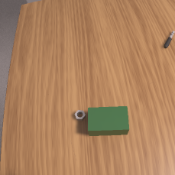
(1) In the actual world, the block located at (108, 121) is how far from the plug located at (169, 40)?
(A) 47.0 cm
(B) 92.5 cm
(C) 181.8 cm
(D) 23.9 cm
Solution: D
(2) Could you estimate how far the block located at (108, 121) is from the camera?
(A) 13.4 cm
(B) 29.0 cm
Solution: B
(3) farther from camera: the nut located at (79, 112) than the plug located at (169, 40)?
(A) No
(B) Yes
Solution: A
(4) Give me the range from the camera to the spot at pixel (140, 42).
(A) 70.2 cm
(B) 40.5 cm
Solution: B
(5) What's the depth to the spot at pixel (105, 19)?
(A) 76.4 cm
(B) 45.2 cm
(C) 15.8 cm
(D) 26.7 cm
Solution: B
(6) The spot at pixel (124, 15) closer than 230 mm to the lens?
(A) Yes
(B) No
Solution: B
